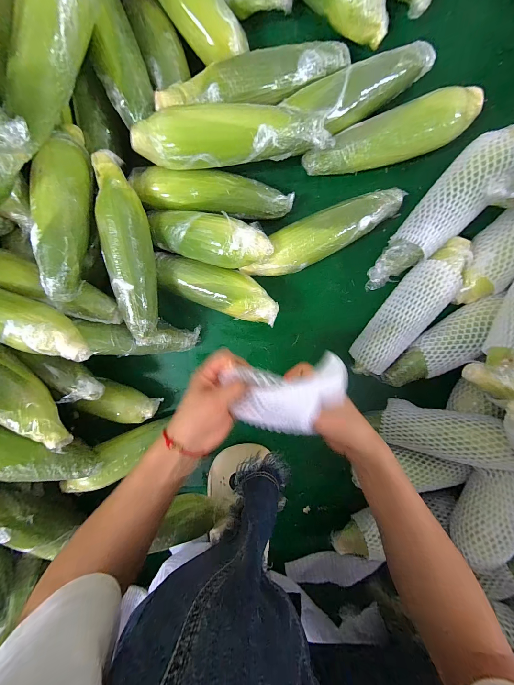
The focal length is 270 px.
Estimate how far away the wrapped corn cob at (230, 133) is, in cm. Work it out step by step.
Edge pixels: (131, 145), (327, 131)
True size ≈ 24.9 cm
Apparent size = √((327 − 131)² + (145 − 131)²) = 196 px
Distance = focal length × true size ÷ apparent size = 270 × 24.9 ÷ 196 = 34.3 cm
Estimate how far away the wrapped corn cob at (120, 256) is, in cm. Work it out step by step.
Edge pixels: (106, 150), (143, 338)
True size ≈ 26.3 cm
Apparent size = √((143 − 106)² + (338 − 150)²) = 192 px
Distance = focal length × true size ÷ apparent size = 270 × 26.3 ÷ 192 = 37.0 cm
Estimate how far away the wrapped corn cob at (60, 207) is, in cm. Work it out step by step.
Edge pixels: (60, 131), (60, 304)
True size ≈ 21.5 cm
Apparent size = 304 − 131 = 173 px
Distance = focal length × true size ÷ apparent size = 270 × 21.5 ÷ 173 = 33.6 cm
